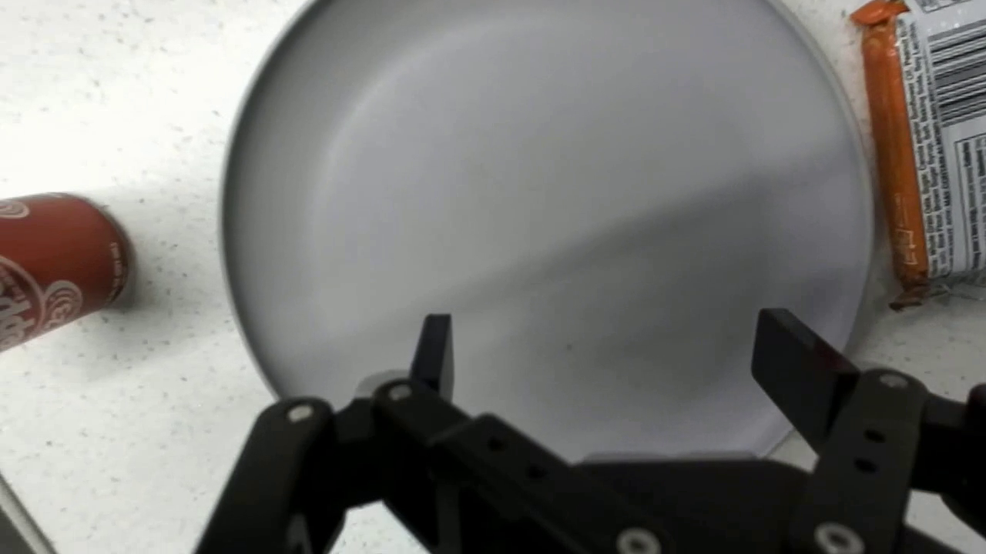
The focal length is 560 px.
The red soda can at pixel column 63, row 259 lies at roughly 224 mm from the camera.
